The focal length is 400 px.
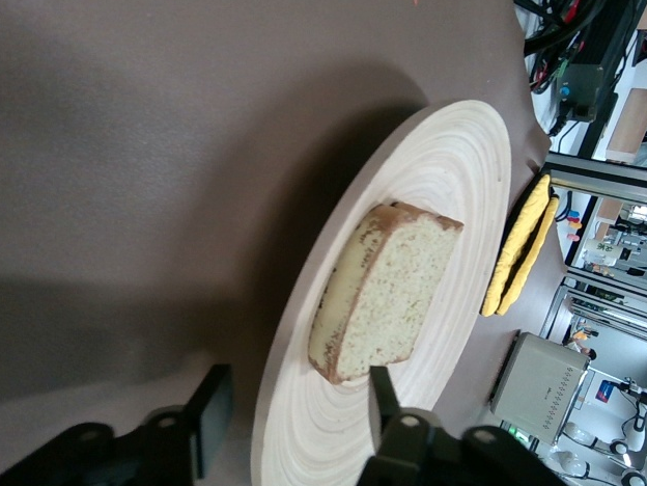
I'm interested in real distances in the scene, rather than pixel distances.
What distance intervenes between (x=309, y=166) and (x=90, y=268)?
11.0cm

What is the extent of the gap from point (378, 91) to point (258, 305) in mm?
138

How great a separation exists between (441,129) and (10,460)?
237 millimetres

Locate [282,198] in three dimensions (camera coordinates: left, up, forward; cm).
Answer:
(2.0, 2.1, 19.6)

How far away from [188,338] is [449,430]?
0.730 m

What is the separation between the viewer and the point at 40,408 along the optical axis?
0.134 meters

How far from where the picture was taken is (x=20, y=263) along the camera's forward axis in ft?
0.383

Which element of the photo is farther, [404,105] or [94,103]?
[404,105]

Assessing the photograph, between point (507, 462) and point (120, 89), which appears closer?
point (507, 462)

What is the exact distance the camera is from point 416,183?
0.253 meters

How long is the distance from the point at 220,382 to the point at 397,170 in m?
0.140

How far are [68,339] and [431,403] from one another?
0.362 metres

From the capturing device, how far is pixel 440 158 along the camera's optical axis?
0.257 m

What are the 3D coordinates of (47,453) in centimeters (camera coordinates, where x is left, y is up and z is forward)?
(6.8, -5.2, 9.8)

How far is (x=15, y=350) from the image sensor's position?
0.123 metres

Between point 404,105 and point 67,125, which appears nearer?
point 67,125

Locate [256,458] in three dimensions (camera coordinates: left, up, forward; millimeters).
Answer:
(30, -97, 178)

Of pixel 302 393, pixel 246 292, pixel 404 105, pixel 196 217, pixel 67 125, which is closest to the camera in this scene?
pixel 67 125

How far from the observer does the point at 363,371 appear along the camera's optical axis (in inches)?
9.88

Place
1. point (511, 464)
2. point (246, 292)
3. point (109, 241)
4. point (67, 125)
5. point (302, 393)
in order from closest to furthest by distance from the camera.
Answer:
point (511, 464)
point (67, 125)
point (109, 241)
point (246, 292)
point (302, 393)

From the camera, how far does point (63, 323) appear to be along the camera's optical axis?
0.132m

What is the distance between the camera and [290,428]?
0.224 metres

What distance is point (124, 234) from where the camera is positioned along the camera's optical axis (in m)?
0.139
